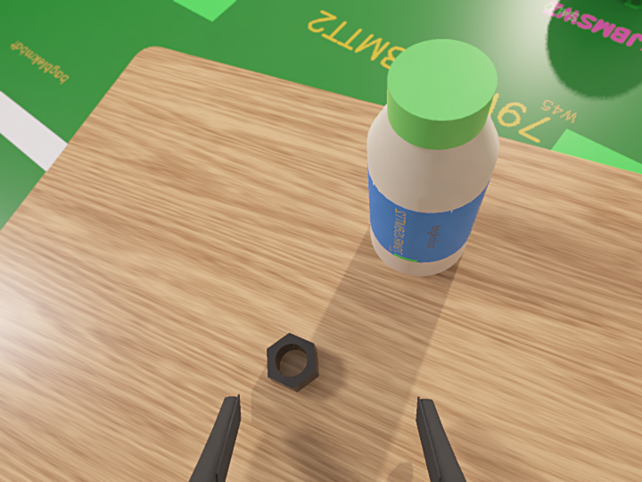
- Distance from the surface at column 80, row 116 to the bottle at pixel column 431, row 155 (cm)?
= 22.0
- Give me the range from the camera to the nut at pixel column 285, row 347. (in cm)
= 19.7
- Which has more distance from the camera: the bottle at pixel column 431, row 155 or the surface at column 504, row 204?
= surface at column 504, row 204
